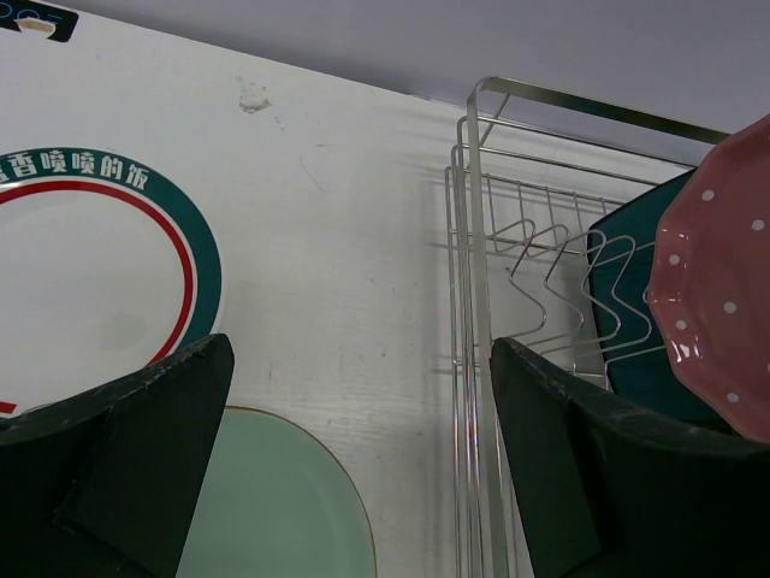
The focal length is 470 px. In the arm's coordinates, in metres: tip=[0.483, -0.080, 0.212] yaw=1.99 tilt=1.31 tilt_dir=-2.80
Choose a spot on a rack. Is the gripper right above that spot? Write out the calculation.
Rack: pixel (475, 277)
Going straight down, the gripper lands at: (291, 425)
Gap right in the image ≈ 0.094 m
Gap up in the image ≈ 0.080 m
Image right, in the arm's axes = (cos(yaw), sin(yaw)) = (cos(1.99), sin(1.99)) = (-0.407, 0.913)
Image up, in the arm's axes = (-sin(yaw), cos(yaw)) = (-0.913, -0.407)
Move = gap right · image right + gap up · image up = 0.094 · (-0.407, 0.913) + 0.080 · (-0.913, -0.407) = (-0.111, 0.053) m
Goal = tip + move = (0.483, -0.080) + (-0.111, 0.053) = (0.372, -0.027) m
Distance to move = √((-0.111)² + 0.053²) = 0.123 m
Lined up (within 0.02 m)? 0.123 ≥ 0.02, so no
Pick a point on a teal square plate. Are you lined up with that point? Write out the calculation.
Teal square plate: pixel (632, 302)
Going straight down, the gripper lands at: (291, 425)
Gap right in the image ≈ 0.249 m
Gap up in the image ≈ 0.098 m
Image right, in the arm's axes = (cos(yaw), sin(yaw)) = (cos(1.99), sin(1.99)) = (-0.407, 0.913)
Image up, in the arm's axes = (-sin(yaw), cos(yaw)) = (-0.913, -0.407)
Move = gap right · image right + gap up · image up = 0.249 · (-0.407, 0.913) + 0.098 · (-0.913, -0.407) = (-0.191, 0.187) m
Goal = tip + move = (0.483, -0.080) + (-0.191, 0.187) = (0.292, 0.107) m
Distance to move = √((-0.191)² + 0.187²) = 0.267 m
Lined up (within 0.02 m)? 0.267 ≥ 0.02, so no
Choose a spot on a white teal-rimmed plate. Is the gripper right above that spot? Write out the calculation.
White teal-rimmed plate: pixel (83, 277)
Going straight down, the gripper lands at: (291, 425)
Gap right in the image ≈ -0.145 m
Gap up in the image ≈ 0.091 m
Image right, in the arm's axes = (cos(yaw), sin(yaw)) = (cos(1.99), sin(1.99)) = (-0.407, 0.913)
Image up, in the arm's axes = (-sin(yaw), cos(yaw)) = (-0.913, -0.407)
Move = gap right · image right + gap up · image up = -0.145 · (-0.407, 0.913) + 0.091 · (-0.913, -0.407) = (-0.024, -0.169) m
Goal = tip + move = (0.483, -0.080) + (-0.024, -0.169) = (0.459, -0.249) m
Distance to move = √((-0.024)² + (-0.169)²) = 0.171 m
Lined up (within 0.02 m)? 0.171 ≥ 0.02, so no
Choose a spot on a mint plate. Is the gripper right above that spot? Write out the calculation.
Mint plate: pixel (271, 506)
Going straight down, the gripper lands at: (291, 425)
Gap right in the image ≈ -0.007 m
Gap up in the image ≈ -0.048 m
Image right, in the arm's axes = (cos(yaw), sin(yaw)) = (cos(1.99), sin(1.99)) = (-0.407, 0.913)
Image up, in the arm's axes = (-sin(yaw), cos(yaw)) = (-0.913, -0.407)
Move = gap right · image right + gap up · image up = -0.007 · (-0.407, 0.913) + (-0.048) · (-0.913, -0.407) = (0.047, 0.013) m
Goal = tip + move = (0.483, -0.080) + (0.047, 0.013) = (0.530, -0.067) m
Distance to move = √(0.047² + 0.013²) = 0.049 m
Lined up (within 0.02 m)? 0.049 ≥ 0.02, so no
